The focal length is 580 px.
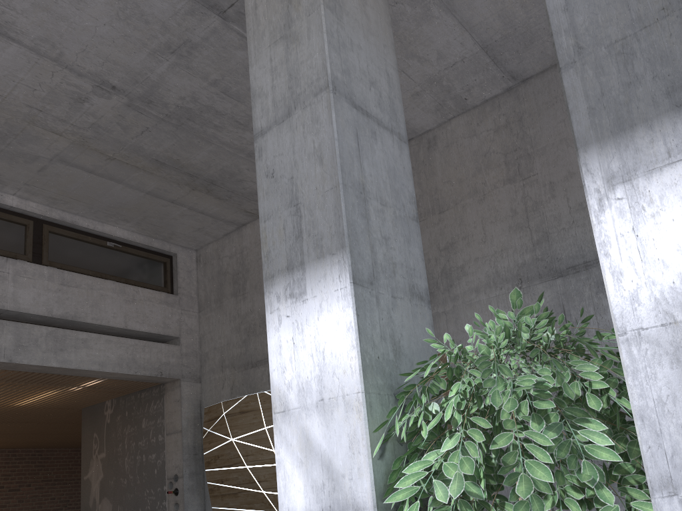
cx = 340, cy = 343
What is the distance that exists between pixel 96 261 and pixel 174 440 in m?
2.41

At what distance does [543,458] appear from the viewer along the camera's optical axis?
1.32 metres

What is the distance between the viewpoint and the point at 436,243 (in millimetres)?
5717

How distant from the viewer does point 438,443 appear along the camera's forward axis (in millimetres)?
1756

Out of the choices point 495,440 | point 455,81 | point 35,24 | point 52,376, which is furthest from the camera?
point 52,376

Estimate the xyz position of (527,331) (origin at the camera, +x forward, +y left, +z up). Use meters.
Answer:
(1.64, -0.52, 0.03)

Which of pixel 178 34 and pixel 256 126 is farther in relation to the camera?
pixel 178 34

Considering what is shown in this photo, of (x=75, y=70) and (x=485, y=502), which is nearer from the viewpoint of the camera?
(x=485, y=502)

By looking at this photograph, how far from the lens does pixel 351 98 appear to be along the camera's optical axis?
2.15 metres

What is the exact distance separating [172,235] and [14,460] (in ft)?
27.9

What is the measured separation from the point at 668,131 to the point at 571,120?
0.23 metres

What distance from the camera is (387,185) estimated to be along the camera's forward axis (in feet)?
7.25

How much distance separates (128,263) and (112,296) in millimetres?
623

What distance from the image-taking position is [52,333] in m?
6.38

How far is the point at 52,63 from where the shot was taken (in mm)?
4578

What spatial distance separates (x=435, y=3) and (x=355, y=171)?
3.09 meters

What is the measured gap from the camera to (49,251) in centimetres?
668

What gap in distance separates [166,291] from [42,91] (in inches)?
127

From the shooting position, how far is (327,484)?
184cm

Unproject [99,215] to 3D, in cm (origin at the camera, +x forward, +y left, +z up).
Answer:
(699, 289, 154)

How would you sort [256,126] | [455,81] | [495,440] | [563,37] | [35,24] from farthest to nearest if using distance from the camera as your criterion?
1. [455,81]
2. [35,24]
3. [256,126]
4. [563,37]
5. [495,440]

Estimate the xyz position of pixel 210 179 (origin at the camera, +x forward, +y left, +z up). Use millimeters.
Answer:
(6461, 1441, 1810)

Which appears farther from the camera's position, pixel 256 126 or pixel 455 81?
pixel 455 81
